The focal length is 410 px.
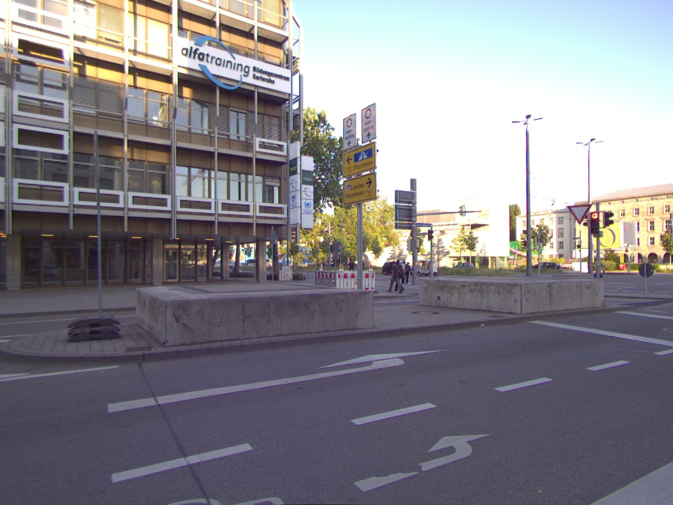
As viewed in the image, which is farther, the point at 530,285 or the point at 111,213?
the point at 111,213

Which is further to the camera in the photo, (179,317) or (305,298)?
(305,298)

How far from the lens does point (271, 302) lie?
7066 mm

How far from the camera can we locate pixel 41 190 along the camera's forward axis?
67.0 ft

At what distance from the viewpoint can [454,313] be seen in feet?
32.7

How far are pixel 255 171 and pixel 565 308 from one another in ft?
69.1

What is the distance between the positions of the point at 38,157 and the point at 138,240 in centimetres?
1269

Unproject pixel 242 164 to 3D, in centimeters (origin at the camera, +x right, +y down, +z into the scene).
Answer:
(-619, -555, 2700)

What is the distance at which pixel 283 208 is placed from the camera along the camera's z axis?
90.1 feet

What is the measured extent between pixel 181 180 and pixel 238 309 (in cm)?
2605

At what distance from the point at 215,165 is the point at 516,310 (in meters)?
20.7

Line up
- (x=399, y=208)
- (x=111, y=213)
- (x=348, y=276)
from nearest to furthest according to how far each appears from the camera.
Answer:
(x=348, y=276) → (x=111, y=213) → (x=399, y=208)

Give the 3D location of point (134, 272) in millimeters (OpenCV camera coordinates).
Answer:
(-16105, 1526, 32396)

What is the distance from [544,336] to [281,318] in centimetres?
492

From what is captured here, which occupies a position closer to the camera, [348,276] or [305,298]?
[305,298]

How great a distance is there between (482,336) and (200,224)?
20884 millimetres

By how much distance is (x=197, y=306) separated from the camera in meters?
6.35

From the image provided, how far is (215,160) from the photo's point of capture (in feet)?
84.9

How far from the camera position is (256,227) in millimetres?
27483

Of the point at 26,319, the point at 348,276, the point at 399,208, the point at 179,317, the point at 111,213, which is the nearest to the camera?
the point at 179,317

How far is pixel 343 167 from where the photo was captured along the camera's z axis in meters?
11.8

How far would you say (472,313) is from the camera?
995 centimetres

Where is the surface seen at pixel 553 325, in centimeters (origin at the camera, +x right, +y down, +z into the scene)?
(462, 151, 901)
